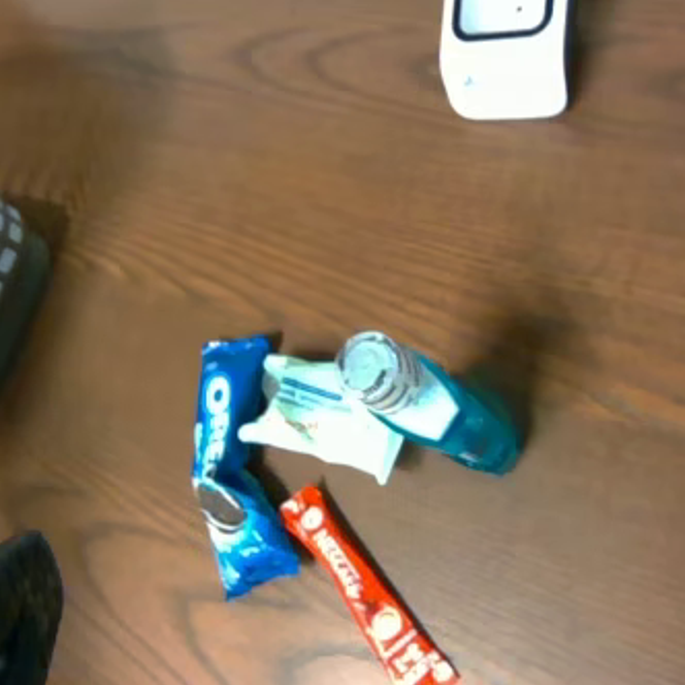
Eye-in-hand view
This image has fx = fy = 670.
Prompt: With x increasing toward the image's left edge, which of the bottle at (436, 411) or the blue Oreo pack at (248, 537) has the larger x?
Response: The blue Oreo pack.

Prompt: Camera's view: is leftward or rightward the way to push the blue Oreo pack at (248, 537) so it ends up touching the bottle at (436, 411)?
Response: Rightward.

